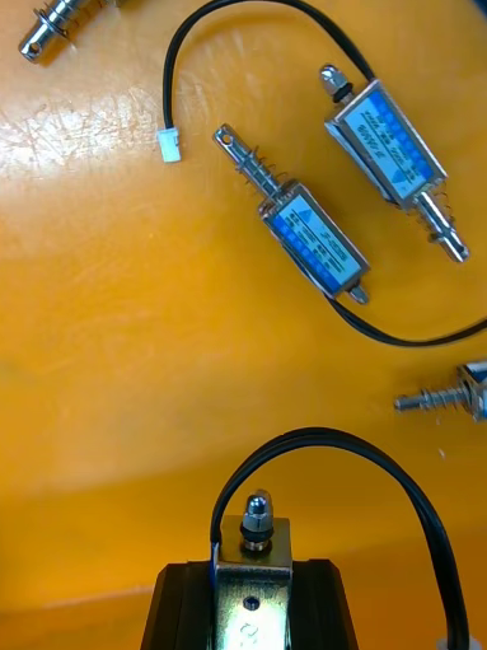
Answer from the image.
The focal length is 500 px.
Between pixel x=313, y=74 and pixel x=449, y=341, the lens is nearest to pixel x=313, y=74.
The range from the camera to pixel x=252, y=193 is 5.5in.
The distance between the lens and pixel x=90, y=564 is 7.2in.
Between pixel x=337, y=124 and pixel x=32, y=313, the one lying at greater depth is pixel x=32, y=313.
Pixel x=108, y=304 appears at a camera distance of 5.9in.
